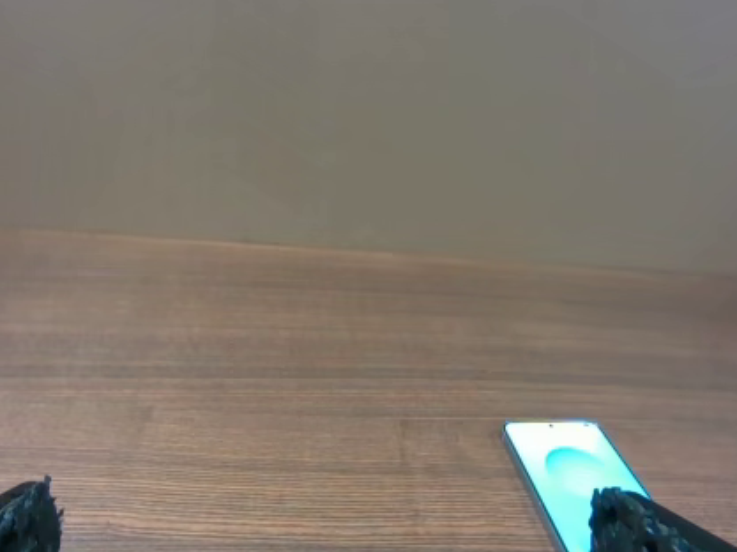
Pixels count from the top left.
Which way is the phone from the gripper, left or right? Answer: right
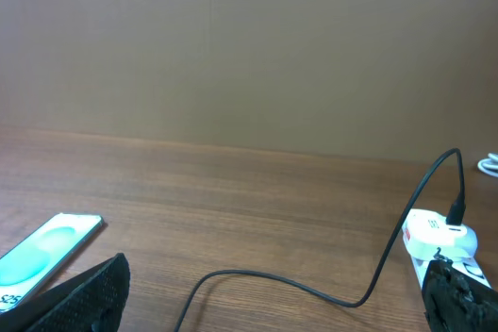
Which way is the phone at column 14, row 276 from the gripper, left or right? Answer: left
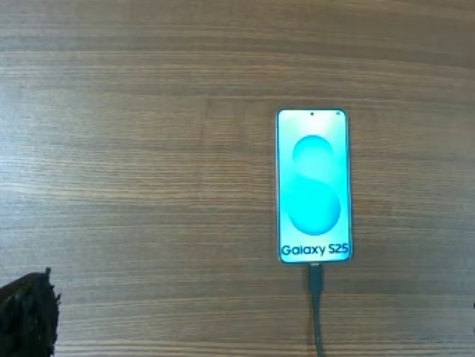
Which way is the phone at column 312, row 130 from the gripper, left or right? Answer: right
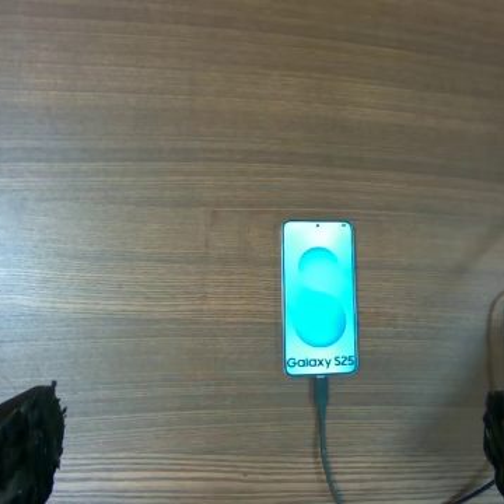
Which way is the phone from the gripper, left or right? Answer: right
